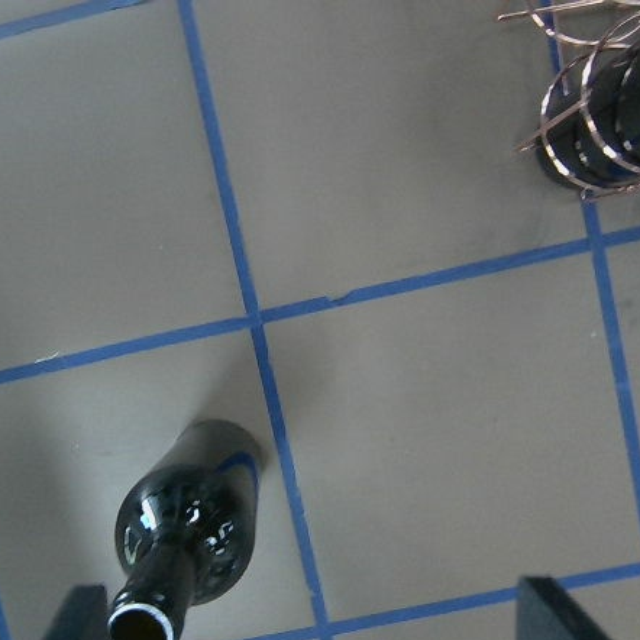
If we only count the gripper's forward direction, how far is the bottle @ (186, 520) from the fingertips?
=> 16.0 centimeters
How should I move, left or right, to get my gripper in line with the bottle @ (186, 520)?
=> left
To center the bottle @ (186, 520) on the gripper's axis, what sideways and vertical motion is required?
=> left by 4.7 centimeters / down by 4.0 centimeters
